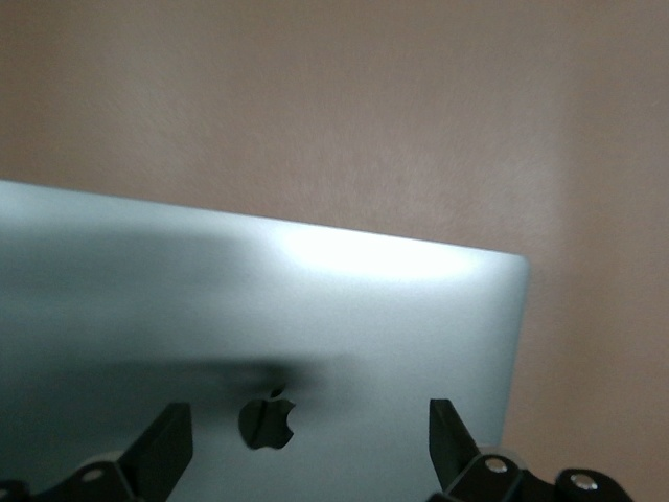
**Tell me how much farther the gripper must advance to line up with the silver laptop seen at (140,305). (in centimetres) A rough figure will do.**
4 cm.

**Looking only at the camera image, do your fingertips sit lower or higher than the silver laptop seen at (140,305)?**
The fingertips are lower in the camera image.

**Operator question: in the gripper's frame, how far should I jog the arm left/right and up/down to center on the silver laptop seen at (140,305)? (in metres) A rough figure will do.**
Move 0.09 m to the left and 0.03 m up.

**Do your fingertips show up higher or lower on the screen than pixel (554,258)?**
The fingertips are lower in the photo.

